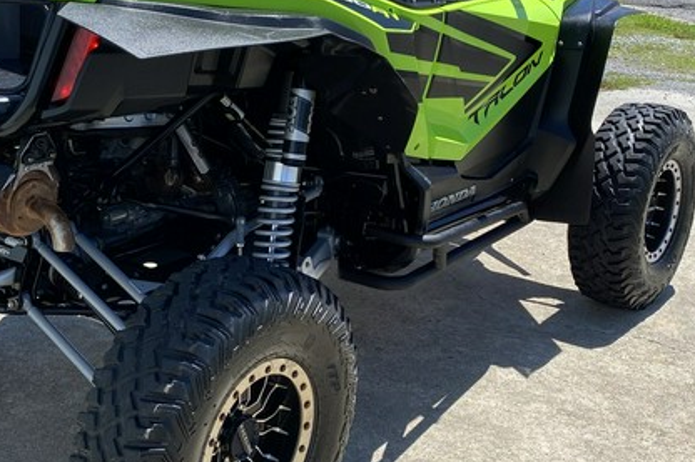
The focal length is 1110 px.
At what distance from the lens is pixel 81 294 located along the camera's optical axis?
324 cm

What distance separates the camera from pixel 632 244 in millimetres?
4942

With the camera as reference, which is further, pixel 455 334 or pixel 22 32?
pixel 455 334

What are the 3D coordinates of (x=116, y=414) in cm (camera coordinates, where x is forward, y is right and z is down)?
(266, -56, 45)

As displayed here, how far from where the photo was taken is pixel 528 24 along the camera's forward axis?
4.41 m

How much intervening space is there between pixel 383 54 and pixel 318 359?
0.92 metres

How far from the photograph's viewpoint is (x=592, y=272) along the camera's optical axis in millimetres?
5022

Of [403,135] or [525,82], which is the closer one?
[403,135]

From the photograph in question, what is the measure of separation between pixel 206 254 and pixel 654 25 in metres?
11.7

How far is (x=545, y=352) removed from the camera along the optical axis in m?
4.77

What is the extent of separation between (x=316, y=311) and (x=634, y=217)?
2.29 m

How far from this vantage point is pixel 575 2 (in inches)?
198

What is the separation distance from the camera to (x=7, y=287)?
3.39 metres

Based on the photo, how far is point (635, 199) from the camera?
4.93 m

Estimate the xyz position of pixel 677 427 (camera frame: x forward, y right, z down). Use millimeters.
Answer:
(4164, 1154, 693)

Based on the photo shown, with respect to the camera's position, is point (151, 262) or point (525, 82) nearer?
point (151, 262)

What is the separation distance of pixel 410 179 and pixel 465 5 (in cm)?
64

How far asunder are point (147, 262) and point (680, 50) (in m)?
10.2

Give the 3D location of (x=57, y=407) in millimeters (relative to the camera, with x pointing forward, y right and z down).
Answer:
(3933, -1044, 643)

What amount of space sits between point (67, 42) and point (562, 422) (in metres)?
2.35

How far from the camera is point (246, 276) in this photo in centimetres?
289

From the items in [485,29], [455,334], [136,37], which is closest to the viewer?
[136,37]

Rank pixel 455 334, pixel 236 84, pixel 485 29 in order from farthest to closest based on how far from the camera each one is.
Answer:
pixel 455 334, pixel 485 29, pixel 236 84
